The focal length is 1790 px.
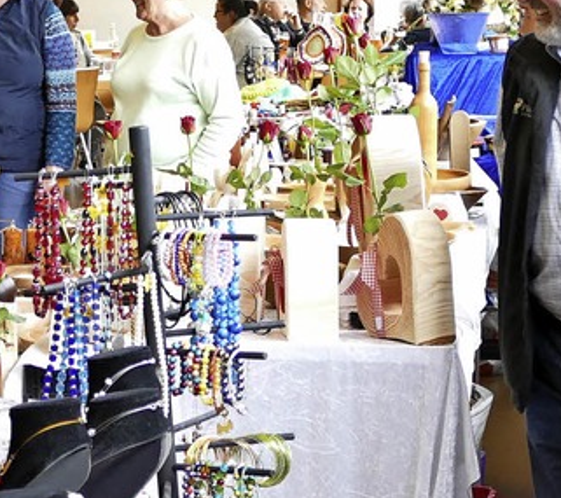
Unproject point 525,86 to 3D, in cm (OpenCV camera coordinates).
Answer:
(41, -27, 304)

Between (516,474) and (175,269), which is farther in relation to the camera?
(516,474)

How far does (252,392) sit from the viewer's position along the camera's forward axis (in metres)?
3.47

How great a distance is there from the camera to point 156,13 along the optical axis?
5058 mm

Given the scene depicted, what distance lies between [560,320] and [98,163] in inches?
295

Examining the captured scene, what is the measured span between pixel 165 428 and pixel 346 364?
1.55 m

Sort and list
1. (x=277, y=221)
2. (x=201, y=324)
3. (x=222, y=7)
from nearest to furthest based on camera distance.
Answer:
(x=201, y=324) < (x=277, y=221) < (x=222, y=7)

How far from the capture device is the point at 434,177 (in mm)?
4791

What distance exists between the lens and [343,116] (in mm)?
4567

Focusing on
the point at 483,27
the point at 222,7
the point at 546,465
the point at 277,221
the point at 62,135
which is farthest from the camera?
the point at 222,7

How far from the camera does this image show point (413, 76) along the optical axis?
907 cm

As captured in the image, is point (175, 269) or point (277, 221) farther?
point (277, 221)

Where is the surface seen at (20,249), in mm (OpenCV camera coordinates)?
(-607, 0, 4144)

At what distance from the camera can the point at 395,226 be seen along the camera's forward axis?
3.49m

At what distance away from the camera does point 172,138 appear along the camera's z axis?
198 inches

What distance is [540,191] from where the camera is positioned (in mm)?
2986

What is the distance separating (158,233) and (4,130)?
2.91 meters

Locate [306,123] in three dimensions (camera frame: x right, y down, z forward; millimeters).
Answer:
(67, -320, 4554)

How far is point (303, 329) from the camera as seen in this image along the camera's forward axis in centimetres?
348

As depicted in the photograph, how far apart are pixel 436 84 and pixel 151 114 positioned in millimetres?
3827

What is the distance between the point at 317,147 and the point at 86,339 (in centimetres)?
187

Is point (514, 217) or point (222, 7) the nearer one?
point (514, 217)

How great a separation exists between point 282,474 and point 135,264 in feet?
1.21
